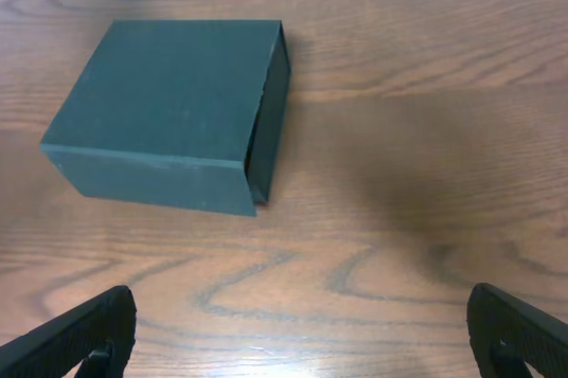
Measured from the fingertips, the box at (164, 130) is 26.4 cm away.
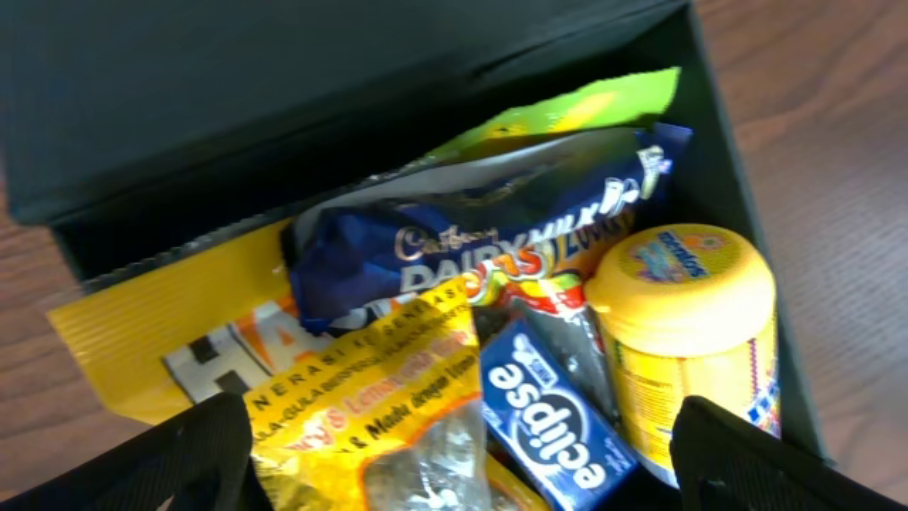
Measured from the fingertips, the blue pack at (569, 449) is 9.6 cm away.
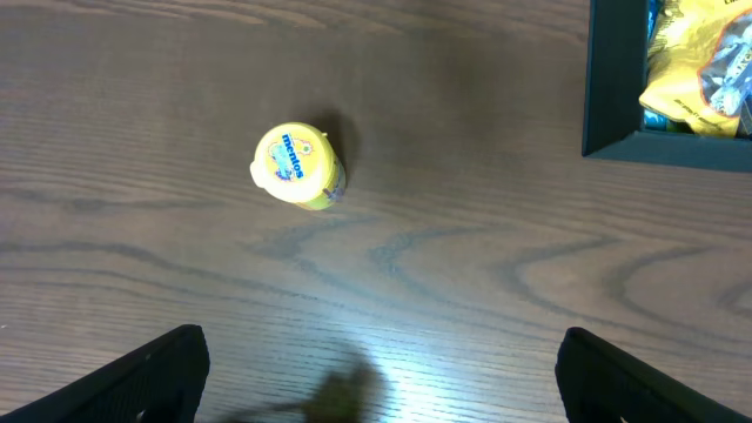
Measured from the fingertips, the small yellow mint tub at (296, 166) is 18.8 cm away.
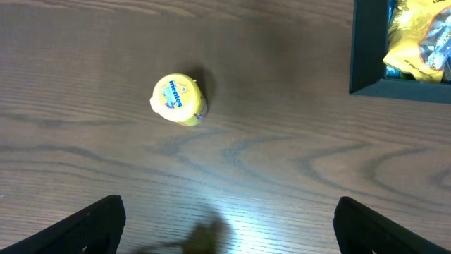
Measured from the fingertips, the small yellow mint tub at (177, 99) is 18.8 cm away.
